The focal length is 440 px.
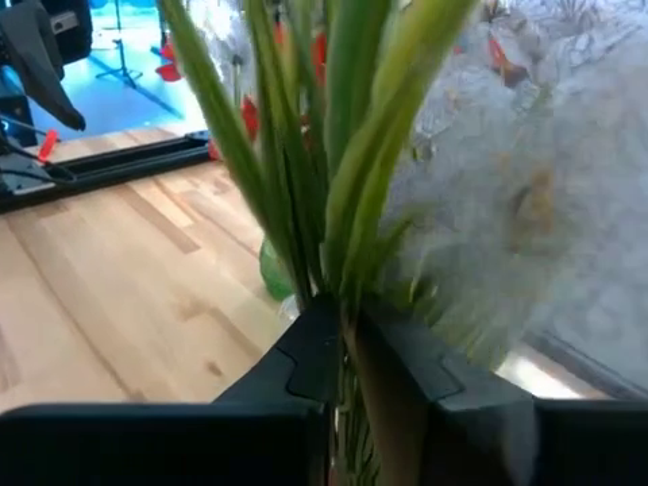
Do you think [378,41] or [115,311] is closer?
[378,41]

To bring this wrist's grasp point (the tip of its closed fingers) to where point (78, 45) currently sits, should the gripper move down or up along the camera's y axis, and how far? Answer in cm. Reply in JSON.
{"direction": "up", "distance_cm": 16.3}

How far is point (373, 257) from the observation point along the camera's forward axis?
0.100 meters

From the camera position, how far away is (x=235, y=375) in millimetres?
395

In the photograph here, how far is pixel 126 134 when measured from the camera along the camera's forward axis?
2.562 feet

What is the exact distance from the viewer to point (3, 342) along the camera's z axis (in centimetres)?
38.8

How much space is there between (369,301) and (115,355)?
0.368m

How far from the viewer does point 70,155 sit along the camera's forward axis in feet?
2.243

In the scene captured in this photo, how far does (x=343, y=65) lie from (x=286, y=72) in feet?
0.038

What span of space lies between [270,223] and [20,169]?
2.072 feet

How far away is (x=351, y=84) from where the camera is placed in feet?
0.273

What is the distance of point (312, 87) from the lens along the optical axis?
0.285 ft

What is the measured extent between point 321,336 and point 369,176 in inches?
1.32

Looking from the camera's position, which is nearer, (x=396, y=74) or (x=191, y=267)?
(x=396, y=74)

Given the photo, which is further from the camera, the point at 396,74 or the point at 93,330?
the point at 93,330

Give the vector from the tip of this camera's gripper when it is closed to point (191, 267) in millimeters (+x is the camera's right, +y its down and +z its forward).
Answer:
(-162, 11, 398)

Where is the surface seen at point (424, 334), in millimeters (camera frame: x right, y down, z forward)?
(18, 17, 81)

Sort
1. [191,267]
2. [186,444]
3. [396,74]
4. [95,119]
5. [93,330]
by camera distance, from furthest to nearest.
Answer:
[95,119]
[191,267]
[93,330]
[396,74]
[186,444]

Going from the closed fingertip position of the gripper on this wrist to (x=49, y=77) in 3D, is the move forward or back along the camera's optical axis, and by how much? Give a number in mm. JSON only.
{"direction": "forward", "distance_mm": 149}

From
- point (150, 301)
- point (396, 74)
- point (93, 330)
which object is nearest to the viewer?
point (396, 74)

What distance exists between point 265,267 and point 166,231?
169 mm

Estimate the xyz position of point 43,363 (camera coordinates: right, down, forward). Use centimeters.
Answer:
(-24.5, 10.6, 37.6)

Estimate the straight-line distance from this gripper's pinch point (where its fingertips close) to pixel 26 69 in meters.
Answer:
0.267

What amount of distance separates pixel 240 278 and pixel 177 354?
123 millimetres

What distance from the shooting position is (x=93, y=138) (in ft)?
2.458

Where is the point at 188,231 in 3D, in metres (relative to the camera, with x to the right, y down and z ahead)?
(-0.177, -0.015, 0.567)

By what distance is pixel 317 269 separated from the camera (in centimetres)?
10.3
